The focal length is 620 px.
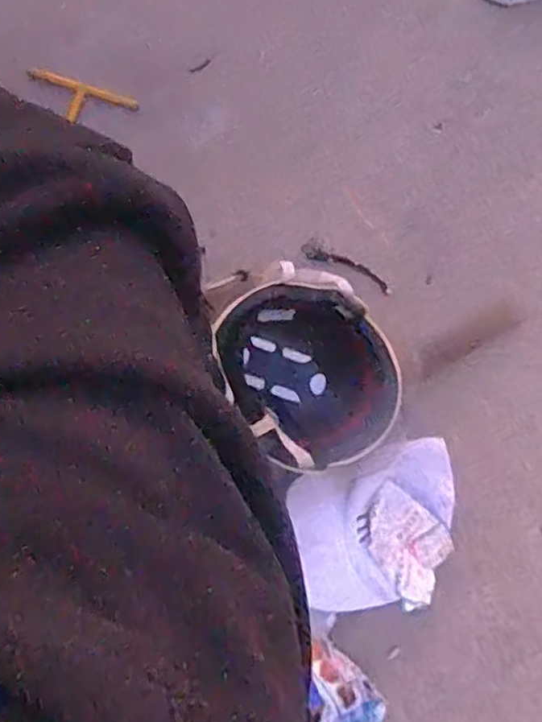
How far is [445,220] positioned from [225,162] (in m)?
0.346

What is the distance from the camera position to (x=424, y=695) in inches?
37.50

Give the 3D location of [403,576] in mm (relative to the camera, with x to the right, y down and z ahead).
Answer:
(157, 249, 904)

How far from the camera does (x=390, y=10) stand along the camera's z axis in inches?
37.45

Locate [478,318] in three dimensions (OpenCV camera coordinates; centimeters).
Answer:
(29.1, -8.1, 94.6)

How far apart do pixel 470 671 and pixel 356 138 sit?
737 millimetres

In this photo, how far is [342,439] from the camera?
848mm

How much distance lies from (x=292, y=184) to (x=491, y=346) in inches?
14.22

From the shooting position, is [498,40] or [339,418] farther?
[498,40]

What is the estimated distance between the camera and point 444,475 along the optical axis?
0.909 meters

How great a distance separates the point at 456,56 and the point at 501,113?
118mm

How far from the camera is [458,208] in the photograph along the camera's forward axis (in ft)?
3.155

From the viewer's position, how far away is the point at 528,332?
3.117ft

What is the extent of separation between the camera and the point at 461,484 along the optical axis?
0.944 meters

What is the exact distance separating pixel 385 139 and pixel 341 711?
2.495 ft

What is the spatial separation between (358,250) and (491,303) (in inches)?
8.01

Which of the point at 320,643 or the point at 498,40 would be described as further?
the point at 498,40

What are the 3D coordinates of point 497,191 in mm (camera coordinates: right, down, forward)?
(346, -277, 974)

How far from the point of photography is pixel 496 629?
962mm

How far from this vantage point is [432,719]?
957 mm
